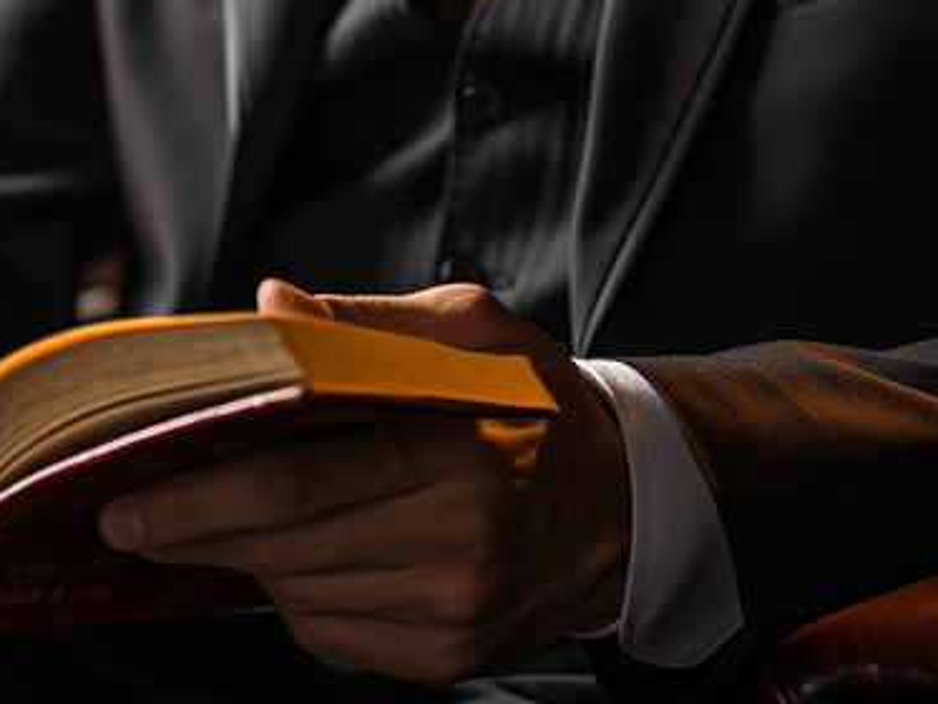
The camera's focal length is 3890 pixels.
<question>Depth to the white shirt cuff located at <667, 534>, please.</question>
<answer>1.25 m.</answer>
<question>Depth to the red book cover located at <38, 534>, please.</question>
<answer>1.18 m.</answer>
<question>Depth to pixel <798, 436>, please.</question>
<answer>1.26 m.</answer>
<question>Depth to pixel <793, 521>, please.</question>
<answer>1.25 m.</answer>
<question>Depth to pixel <486, 159>, please.</question>
<answer>1.52 m.</answer>
<question>Depth to pixel <665, 16>, please.</question>
<answer>1.47 m.</answer>
